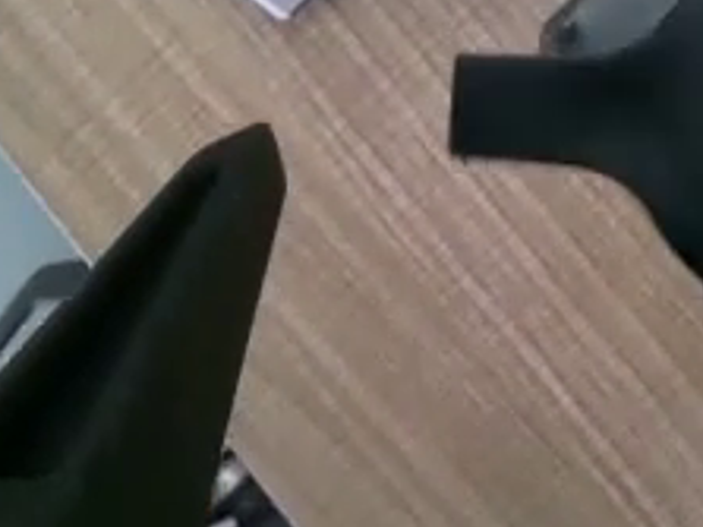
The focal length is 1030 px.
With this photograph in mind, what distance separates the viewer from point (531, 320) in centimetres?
22.4

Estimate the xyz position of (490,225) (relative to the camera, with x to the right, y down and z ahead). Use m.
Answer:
(0.031, -0.008, 0.226)

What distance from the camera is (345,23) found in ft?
0.772

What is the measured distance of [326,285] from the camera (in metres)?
0.239

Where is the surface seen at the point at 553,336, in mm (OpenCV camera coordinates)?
(44, 16, 223)

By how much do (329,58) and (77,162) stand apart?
0.211 ft

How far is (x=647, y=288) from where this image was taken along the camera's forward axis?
8.47 inches

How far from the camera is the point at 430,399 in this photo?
0.762 feet

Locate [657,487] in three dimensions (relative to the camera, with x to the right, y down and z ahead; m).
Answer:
(0.065, 0.048, 0.216)

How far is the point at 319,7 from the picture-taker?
237mm

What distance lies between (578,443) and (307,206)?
0.261 ft

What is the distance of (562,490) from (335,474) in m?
0.051

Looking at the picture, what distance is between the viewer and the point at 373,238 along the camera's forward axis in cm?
23.5

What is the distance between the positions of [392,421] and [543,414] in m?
0.034

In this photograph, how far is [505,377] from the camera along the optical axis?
0.226 metres

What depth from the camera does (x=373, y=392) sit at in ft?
0.776
